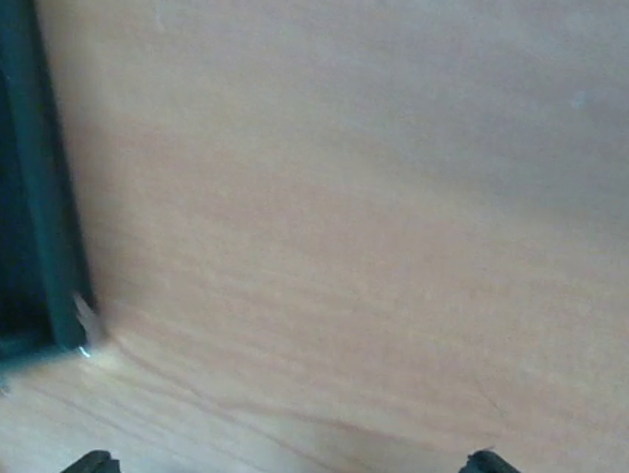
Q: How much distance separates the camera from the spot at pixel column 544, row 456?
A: The spot at pixel column 544, row 456 sits about 213 millimeters away.
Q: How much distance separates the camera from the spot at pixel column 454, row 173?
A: The spot at pixel column 454, row 173 sits about 232 millimeters away.
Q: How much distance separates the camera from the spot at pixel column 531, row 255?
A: The spot at pixel column 531, row 255 sits about 225 millimeters away.
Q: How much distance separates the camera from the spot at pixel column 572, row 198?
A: The spot at pixel column 572, row 198 sits about 227 millimeters away.
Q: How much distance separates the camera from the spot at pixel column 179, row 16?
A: The spot at pixel column 179, row 16 sits about 253 millimeters away.
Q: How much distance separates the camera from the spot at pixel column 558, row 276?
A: The spot at pixel column 558, row 276 sits about 223 millimeters away.
